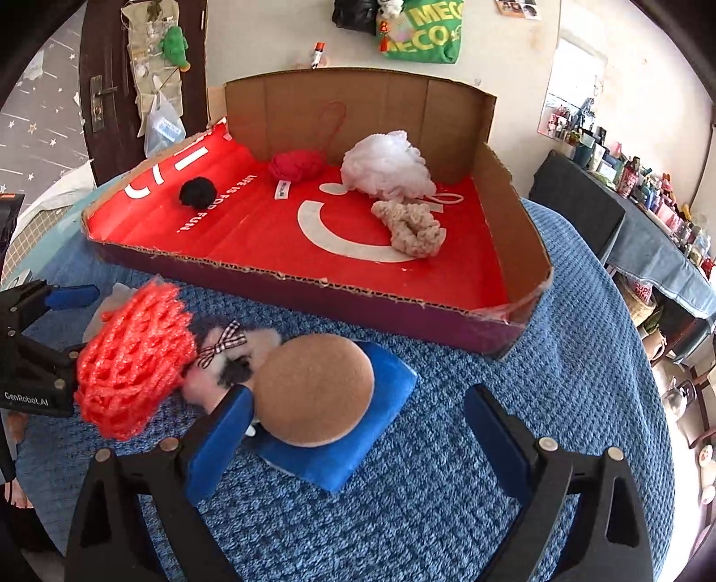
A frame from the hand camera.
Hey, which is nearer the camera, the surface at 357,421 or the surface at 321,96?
the surface at 357,421
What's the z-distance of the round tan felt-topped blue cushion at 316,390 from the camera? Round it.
0.11 metres
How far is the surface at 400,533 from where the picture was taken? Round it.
0.09 metres
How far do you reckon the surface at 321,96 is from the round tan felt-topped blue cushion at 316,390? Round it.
0.34 metres
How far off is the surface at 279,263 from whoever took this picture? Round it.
0.19 metres
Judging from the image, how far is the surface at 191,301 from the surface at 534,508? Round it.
0.20 metres
